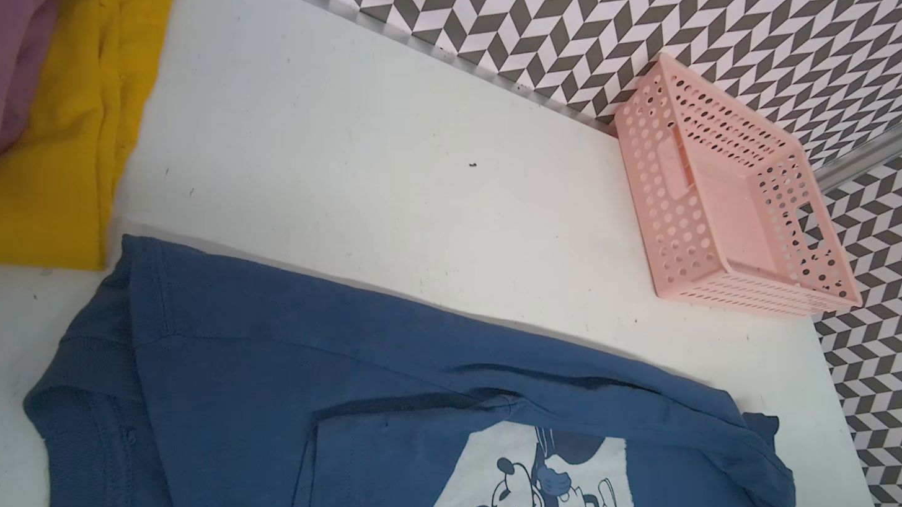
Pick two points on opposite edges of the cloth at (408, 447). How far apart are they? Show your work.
Actual size ≈ 57.5 cm
Endpoints: (46, 447), (773, 447)
Apparent size = 773 - 46 = 727 px
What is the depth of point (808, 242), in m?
0.609
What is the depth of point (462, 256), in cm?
35.9
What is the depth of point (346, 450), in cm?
25.1
